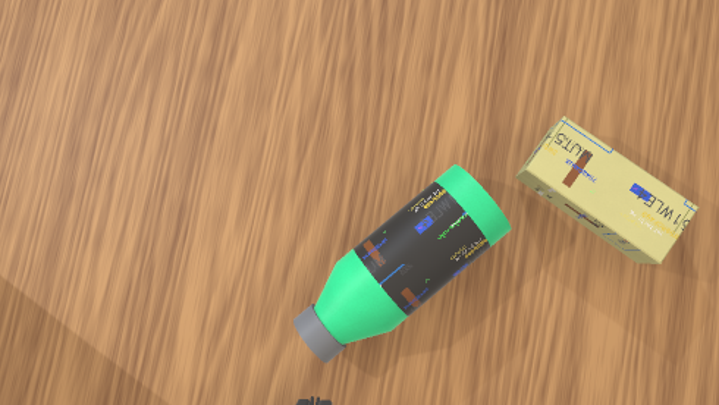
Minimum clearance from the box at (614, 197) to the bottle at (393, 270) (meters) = 0.027 m
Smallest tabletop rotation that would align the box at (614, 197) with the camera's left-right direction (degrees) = 37°
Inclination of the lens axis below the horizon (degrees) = 84°
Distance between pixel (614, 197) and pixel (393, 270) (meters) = 0.125 m
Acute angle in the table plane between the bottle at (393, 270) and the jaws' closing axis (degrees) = 42°
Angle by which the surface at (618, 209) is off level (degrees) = 0°
